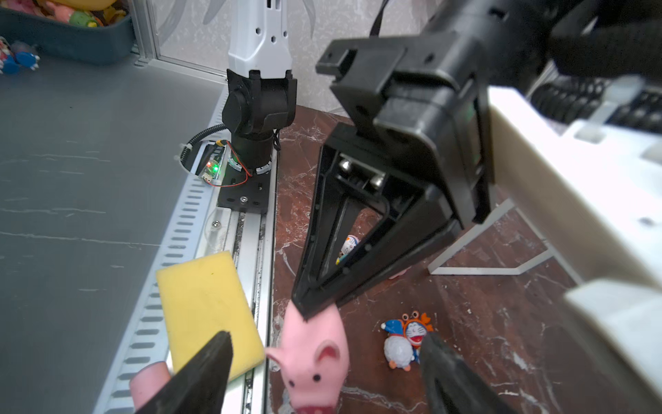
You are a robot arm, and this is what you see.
**Distance and direction, both horizontal and vertical, from the gripper's aim to the pink pig at (x=311, y=355)?**
0.004 metres to the left / 0.015 metres down

